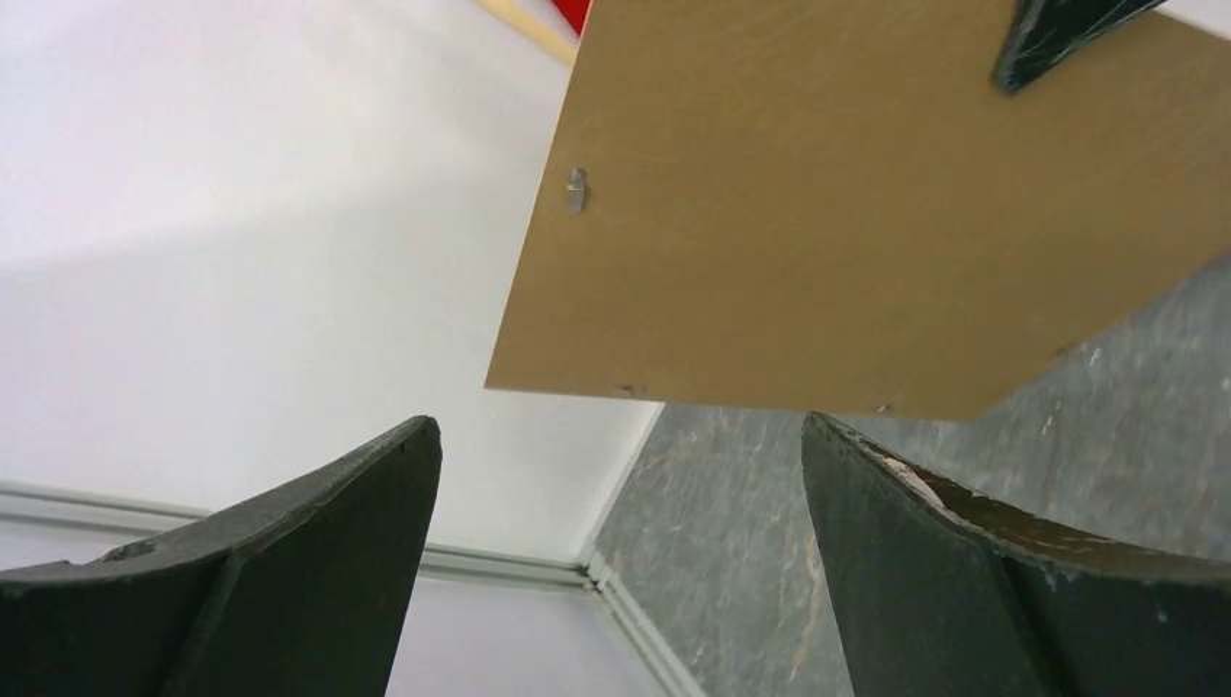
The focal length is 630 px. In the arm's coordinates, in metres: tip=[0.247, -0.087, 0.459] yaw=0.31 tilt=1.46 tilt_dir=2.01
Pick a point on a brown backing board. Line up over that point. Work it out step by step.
Brown backing board: at (861, 233)
Spot straight below the gripper: (1163, 595)
Gap right in the image ≈ -0.001 m
Gap up in the image ≈ 0.143 m
Image right, in the arm's axes = (cos(yaw), sin(yaw)) = (cos(0.31), sin(0.31)) = (0.952, 0.305)
Image up, in the arm's axes = (-sin(yaw), cos(yaw)) = (-0.305, 0.952)
Move = gap right × image right + gap up × image up = -0.001 × (0.952, 0.305) + 0.143 × (-0.305, 0.952) = (-0.045, 0.136) m
New position = tip + move = (0.247, -0.087) + (-0.045, 0.136) = (0.202, 0.049) m
Distance to move = √((-0.045)² + 0.136²) = 0.143 m
Lined up to begin with (within 0.02 m)? 0.143 ≥ 0.02, so no
